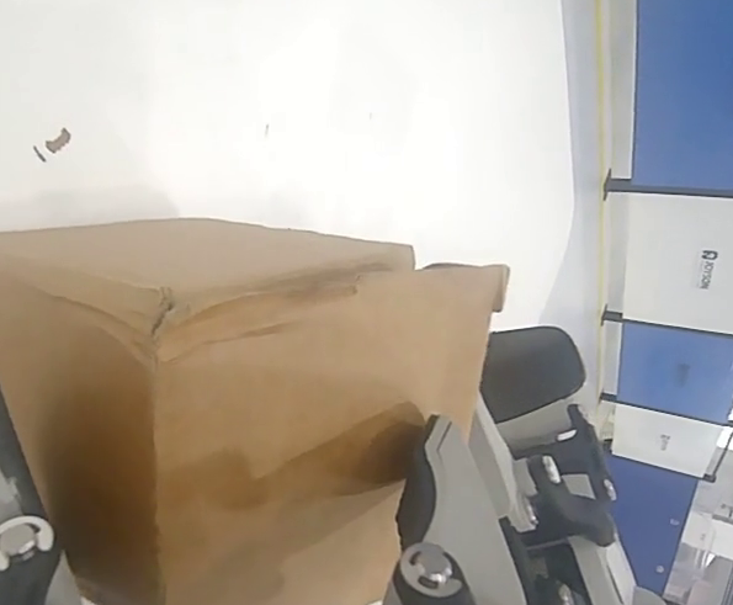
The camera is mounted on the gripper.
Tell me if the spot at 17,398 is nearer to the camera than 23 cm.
Yep
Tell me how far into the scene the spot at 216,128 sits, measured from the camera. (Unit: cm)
21.0 cm
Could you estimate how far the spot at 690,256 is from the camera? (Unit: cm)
414.3 cm
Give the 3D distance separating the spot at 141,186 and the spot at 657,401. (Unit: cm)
559.0 cm
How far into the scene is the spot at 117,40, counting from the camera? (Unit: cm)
17.0 cm
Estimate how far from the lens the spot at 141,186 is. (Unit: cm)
18.3 cm
